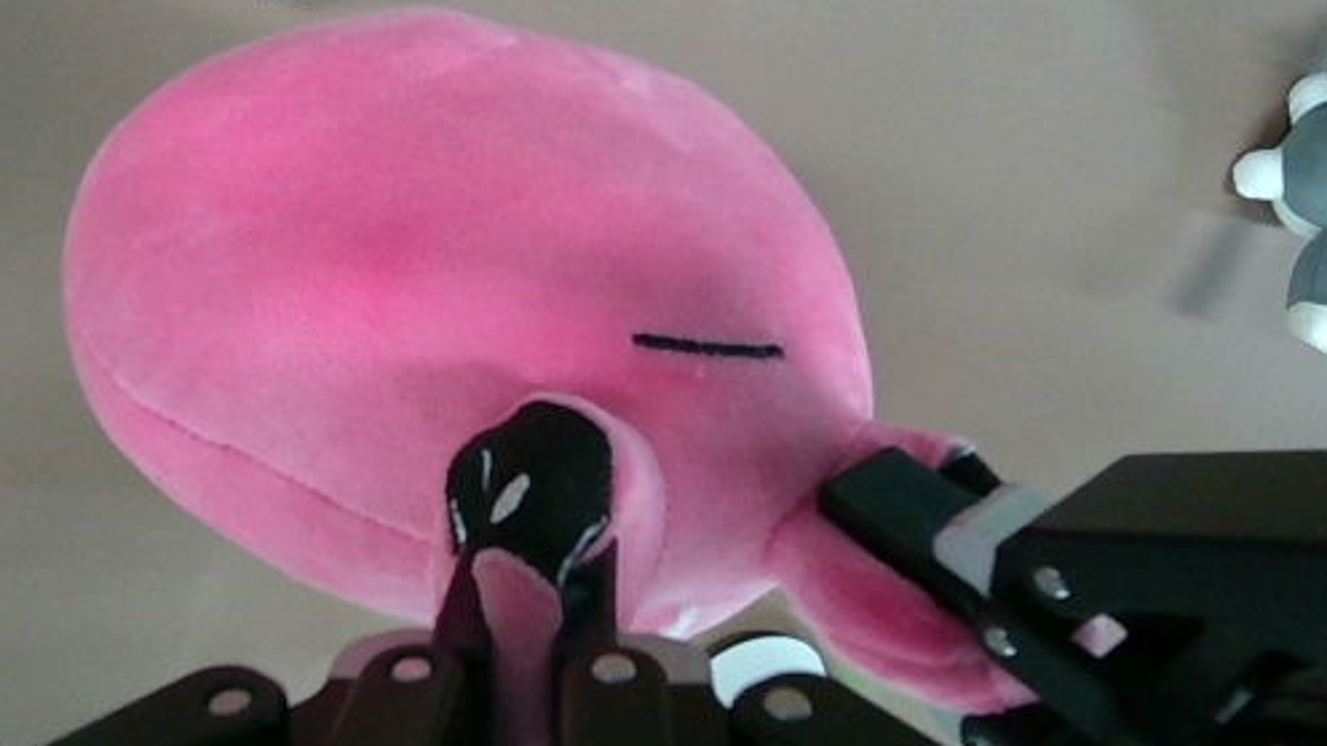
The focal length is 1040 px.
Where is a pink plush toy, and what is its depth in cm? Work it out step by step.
Position in the image: (375, 233)
Edges: (67, 258), (868, 386)
Apparent span = √((868 - 67)² + (386 - 258)²) = 811 px
True span ≈ 16.1 cm
Depth = focal length × true span / apparent span = 1040 × 16.1 / 811 = 20.6 cm
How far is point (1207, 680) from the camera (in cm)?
15.9
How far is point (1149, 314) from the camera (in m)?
0.844
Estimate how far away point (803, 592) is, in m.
0.191
